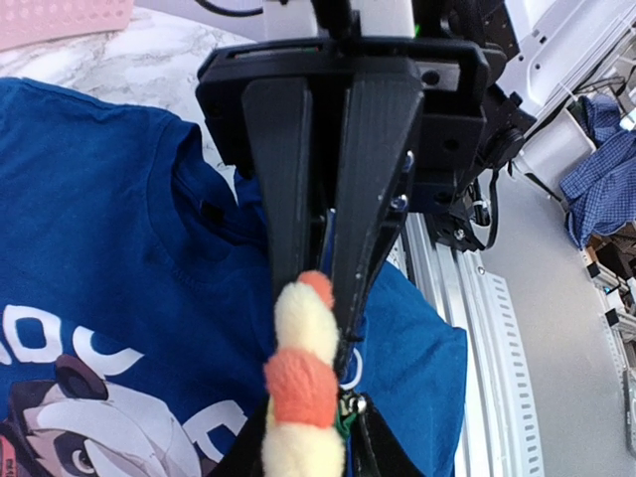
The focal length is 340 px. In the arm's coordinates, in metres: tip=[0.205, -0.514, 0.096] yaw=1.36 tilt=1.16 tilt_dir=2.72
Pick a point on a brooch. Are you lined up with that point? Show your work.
Brooch: at (302, 388)
Going straight down, the gripper lands at: (315, 408)
Offset right in the picture ≈ -0.025 m
Offset up in the picture ≈ -0.005 m (measured in the arm's xy plane; from this camera angle, the point appears above the landing spot)
Picture right, in the arm's axes = (cos(yaw), sin(yaw)) = (cos(1.36), sin(1.36)) = (0.209, 0.978)
Picture up, in the arm's axes = (-sin(yaw), cos(yaw)) = (-0.978, 0.209)
Move = offset right × picture right + offset up × picture up = -0.025 × (0.209, 0.978) + (-0.005) × (-0.978, 0.209) = (0.000, -0.025) m
Target = tip + move = (0.205, -0.514) + (0.000, -0.025) = (0.205, -0.539) m
Length of the move = √(0.000² + (-0.025)²) = 0.025 m
Lined up (within 0.02 m)? 0.025 ≥ 0.02, so no
